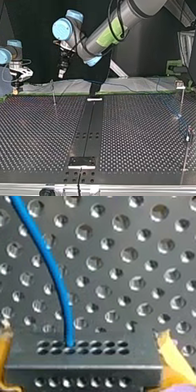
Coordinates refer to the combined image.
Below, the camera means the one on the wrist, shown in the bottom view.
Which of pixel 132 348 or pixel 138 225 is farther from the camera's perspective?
pixel 138 225

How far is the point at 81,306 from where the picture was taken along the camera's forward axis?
258 mm

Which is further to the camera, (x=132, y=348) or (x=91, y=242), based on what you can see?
(x=91, y=242)

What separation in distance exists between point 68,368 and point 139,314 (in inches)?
6.18

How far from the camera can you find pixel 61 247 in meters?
0.23

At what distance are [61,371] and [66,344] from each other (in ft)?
0.04

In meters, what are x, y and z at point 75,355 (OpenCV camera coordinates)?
(-0.006, 0.017, 0.114)

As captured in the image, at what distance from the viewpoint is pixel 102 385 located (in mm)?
112

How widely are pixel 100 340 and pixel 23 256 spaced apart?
0.13m

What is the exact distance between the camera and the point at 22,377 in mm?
110

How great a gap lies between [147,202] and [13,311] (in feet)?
0.34

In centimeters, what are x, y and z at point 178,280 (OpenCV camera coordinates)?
(4.6, -0.8, 24.8)

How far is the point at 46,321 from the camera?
265 mm

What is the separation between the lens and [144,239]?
0.764 feet

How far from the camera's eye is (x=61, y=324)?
26.6 cm

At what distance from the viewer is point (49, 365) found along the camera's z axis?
110 mm

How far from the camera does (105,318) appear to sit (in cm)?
26.4

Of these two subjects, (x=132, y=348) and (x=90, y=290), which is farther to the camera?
(x=90, y=290)

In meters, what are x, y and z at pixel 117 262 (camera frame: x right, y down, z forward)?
(0.011, -0.018, 0.240)

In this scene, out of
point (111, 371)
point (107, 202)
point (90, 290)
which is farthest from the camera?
point (90, 290)

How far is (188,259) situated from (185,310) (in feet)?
0.12

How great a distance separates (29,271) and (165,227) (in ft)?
0.26

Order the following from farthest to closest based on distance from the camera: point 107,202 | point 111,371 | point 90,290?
point 90,290 > point 107,202 > point 111,371
